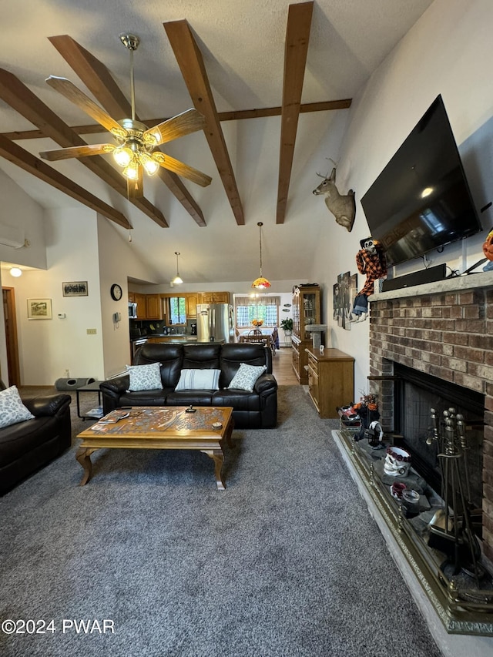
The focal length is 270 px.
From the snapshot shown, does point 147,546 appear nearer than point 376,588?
No

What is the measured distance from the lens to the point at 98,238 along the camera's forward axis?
533 cm

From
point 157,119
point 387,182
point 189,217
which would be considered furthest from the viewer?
point 189,217

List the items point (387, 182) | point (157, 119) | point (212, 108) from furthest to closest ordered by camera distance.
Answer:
point (157, 119)
point (212, 108)
point (387, 182)

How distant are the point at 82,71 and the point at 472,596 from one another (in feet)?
13.2

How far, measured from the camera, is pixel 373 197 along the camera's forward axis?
2299 millimetres

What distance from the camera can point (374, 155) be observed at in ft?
9.05

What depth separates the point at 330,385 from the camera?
364cm

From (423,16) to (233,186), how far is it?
260cm

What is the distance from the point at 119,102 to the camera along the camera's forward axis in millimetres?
2520

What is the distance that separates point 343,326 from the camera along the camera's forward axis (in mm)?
4141

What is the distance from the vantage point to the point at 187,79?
7.16 feet

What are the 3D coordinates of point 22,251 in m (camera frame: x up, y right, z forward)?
(1.36, -3.94, 4.77)

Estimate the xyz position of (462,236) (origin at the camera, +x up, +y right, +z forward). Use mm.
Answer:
(503, 1176, 1475)

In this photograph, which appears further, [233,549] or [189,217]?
[189,217]

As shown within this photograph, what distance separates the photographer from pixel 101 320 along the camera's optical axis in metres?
5.38

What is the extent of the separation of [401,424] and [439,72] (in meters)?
2.63

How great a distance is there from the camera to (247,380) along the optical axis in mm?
3484

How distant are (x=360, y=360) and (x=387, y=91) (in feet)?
8.91

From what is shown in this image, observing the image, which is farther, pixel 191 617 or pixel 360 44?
pixel 360 44

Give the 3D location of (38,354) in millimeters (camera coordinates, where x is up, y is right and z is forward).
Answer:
(-533, -4227, 5516)

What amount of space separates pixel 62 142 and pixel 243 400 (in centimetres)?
368

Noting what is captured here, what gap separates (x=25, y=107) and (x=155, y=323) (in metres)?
5.71
